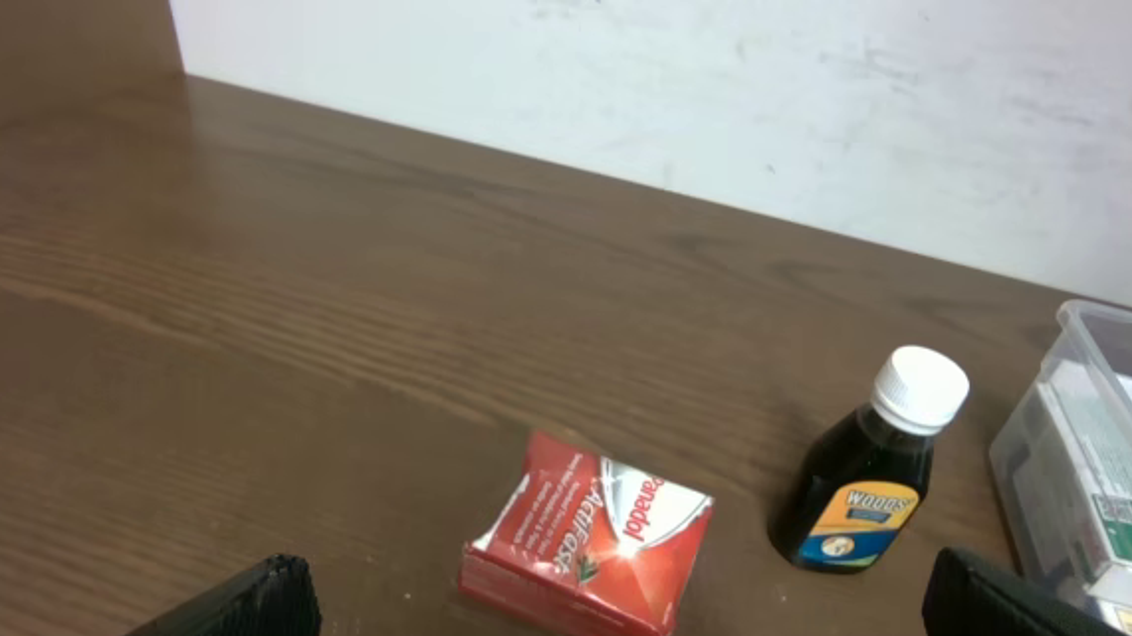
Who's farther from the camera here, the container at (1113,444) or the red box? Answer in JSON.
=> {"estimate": "container"}
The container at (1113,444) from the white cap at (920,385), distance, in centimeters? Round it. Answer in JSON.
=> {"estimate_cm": 14}
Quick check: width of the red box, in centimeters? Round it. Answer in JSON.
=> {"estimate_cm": 8}
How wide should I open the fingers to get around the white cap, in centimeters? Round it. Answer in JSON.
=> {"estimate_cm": 3}
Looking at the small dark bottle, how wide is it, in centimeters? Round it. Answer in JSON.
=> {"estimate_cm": 5}
